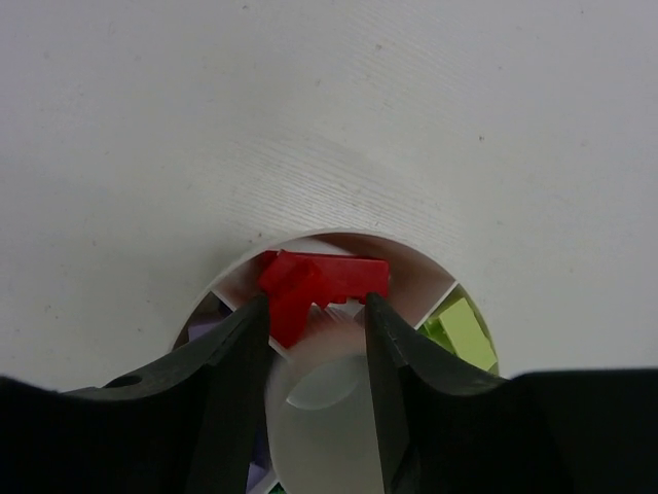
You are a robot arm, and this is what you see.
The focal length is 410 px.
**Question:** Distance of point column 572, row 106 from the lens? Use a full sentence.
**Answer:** Point column 572, row 106 lies at roughly 11.5 in from the camera.

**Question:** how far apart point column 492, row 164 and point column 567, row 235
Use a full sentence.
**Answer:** Point column 492, row 164 and point column 567, row 235 are 3.1 in apart.

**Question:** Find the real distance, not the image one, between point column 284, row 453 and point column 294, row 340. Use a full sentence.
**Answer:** The estimated distance from point column 294, row 340 to point column 284, row 453 is 1.6 in.

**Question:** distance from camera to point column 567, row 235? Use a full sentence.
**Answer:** Relative to the camera, point column 567, row 235 sits at a depth of 11.6 in.

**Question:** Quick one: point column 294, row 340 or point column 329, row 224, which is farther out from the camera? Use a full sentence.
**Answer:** Seen from the camera, of point column 329, row 224 and point column 294, row 340 the further one is point column 329, row 224.

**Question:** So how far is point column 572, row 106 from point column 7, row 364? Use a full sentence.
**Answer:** Between point column 572, row 106 and point column 7, row 364, the distance is 15.7 in.

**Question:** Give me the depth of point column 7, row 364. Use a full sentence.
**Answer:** The depth of point column 7, row 364 is 8.8 in.

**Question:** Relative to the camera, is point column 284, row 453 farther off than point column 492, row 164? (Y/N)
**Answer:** N

